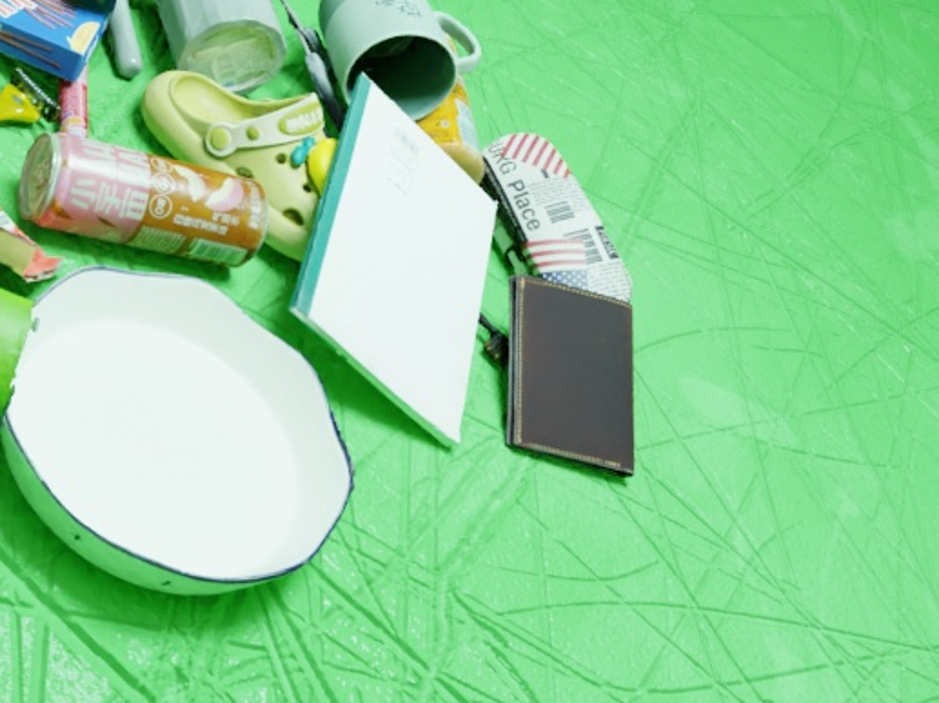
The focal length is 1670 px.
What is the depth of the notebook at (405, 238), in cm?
107.4
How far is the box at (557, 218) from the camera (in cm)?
119.8
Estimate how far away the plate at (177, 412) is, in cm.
90.0
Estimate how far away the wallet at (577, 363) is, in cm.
110.5
